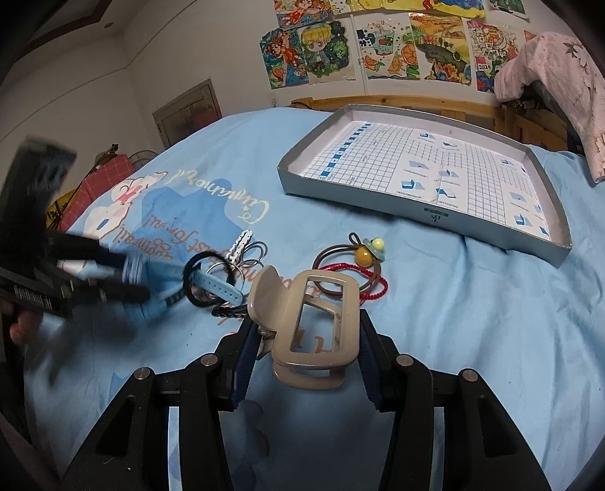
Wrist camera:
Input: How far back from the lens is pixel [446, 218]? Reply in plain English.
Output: It's about 18.4 cm away.
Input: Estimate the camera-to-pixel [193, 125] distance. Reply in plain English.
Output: Around 159.2 cm.
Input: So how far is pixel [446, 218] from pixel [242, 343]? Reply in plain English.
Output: I get 19.5 cm.
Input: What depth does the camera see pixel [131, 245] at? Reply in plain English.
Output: Roughly 23.5 cm.
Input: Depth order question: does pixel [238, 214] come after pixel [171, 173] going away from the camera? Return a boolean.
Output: false
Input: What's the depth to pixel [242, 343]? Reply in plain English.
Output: Its depth is about 8.5 cm.
